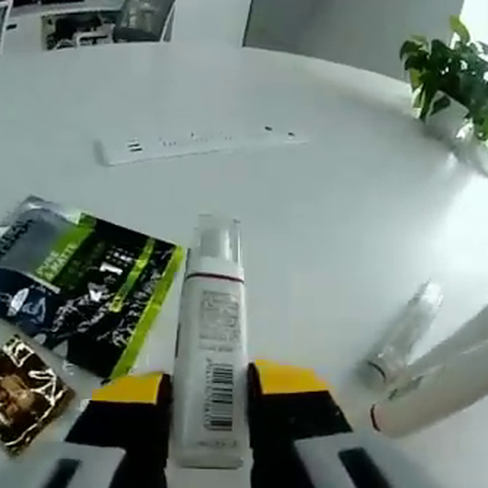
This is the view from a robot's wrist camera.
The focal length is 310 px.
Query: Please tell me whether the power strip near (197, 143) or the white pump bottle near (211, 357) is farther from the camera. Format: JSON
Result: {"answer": "power strip"}
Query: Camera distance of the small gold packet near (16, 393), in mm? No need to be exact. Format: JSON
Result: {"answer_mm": 142}
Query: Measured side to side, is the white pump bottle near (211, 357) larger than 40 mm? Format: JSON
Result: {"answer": false}
